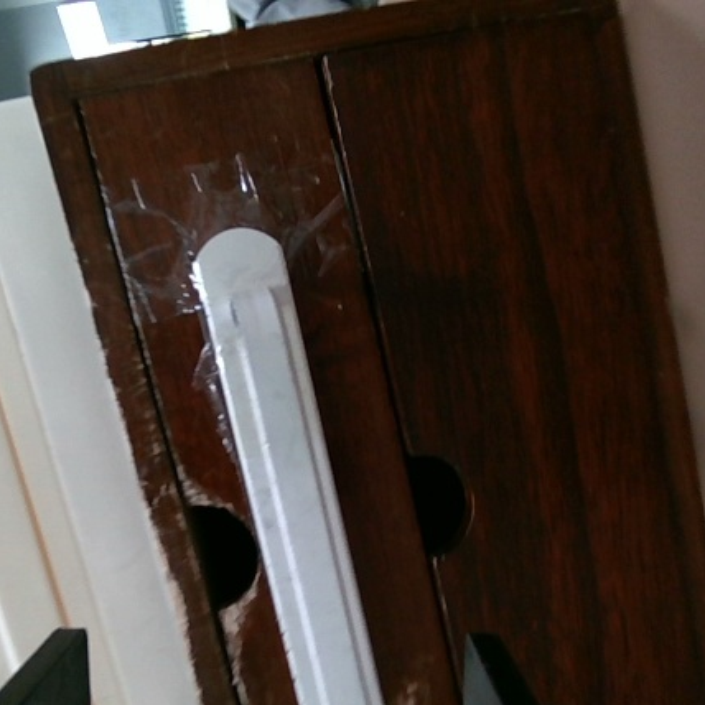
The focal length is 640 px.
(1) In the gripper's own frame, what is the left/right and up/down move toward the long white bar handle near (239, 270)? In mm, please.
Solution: 14 mm to the left, 87 mm up
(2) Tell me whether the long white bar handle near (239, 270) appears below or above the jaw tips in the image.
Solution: above
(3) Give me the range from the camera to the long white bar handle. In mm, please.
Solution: 211 mm
